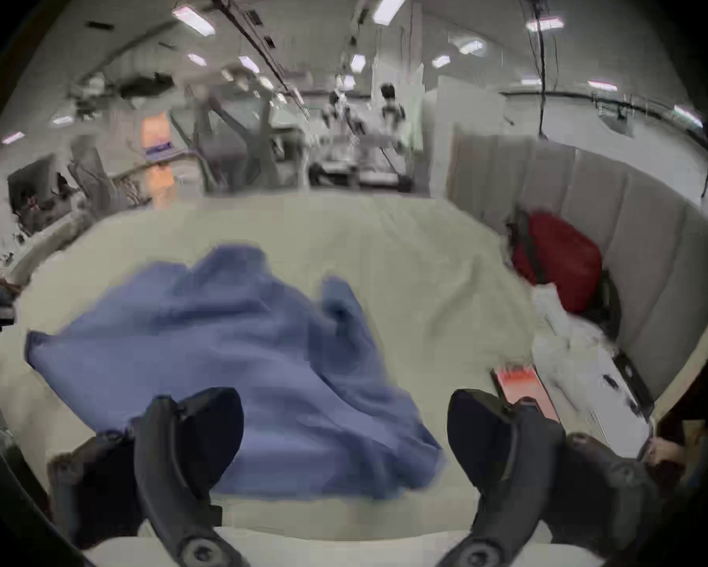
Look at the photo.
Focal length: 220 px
What's the depth to the surface at (322, 229) (inches)?
21.9 in

The surface at (441, 182): less than 50 in from camera?
no

Give the depth of the surface at (467, 380) relative to the camera. Answer in inches.
9.1 in

Checking: how far is the surface at (471, 231) from the surface at (467, 380) (inches)?
22.4 in

Of the surface at (424, 329) and the surface at (471, 231), which lies nearer to the camera?
the surface at (424, 329)

